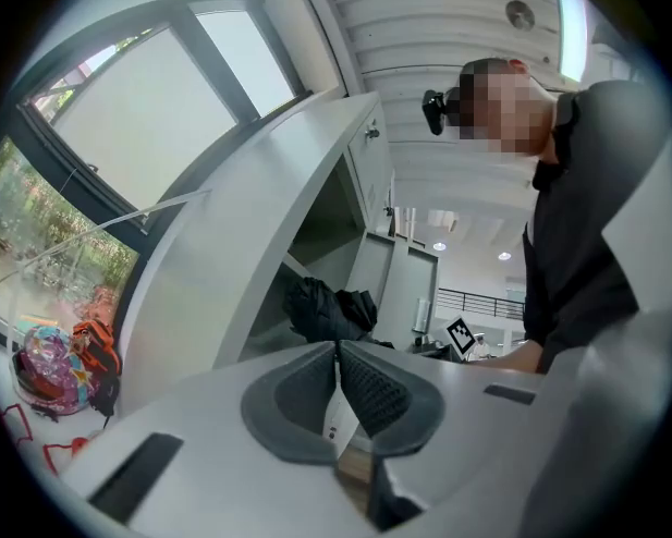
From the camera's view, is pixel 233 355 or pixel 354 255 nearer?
pixel 233 355

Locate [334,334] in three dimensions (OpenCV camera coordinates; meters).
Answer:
(-0.002, 0.097, 0.231)

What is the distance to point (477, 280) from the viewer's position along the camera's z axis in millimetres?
5011

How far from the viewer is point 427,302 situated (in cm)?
42.8

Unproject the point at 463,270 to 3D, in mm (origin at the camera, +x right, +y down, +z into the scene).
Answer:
(4644, 80, 5099)

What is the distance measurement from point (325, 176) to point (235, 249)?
0.180m

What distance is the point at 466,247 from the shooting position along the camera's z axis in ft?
15.799

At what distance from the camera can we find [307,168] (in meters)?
0.238

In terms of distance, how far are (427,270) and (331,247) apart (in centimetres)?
31.0

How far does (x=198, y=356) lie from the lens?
14.1 centimetres

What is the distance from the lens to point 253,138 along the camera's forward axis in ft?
2.078

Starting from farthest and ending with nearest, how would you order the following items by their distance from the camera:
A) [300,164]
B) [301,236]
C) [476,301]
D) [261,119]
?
1. [476,301]
2. [261,119]
3. [301,236]
4. [300,164]

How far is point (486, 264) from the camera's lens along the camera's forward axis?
469.9 cm

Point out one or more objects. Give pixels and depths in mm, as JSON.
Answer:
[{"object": "umbrella", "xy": [329, 309], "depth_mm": 238}]

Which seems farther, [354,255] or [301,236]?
[301,236]

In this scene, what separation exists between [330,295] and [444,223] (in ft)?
19.035

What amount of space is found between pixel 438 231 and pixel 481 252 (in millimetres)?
1869

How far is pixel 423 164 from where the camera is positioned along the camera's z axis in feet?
5.133
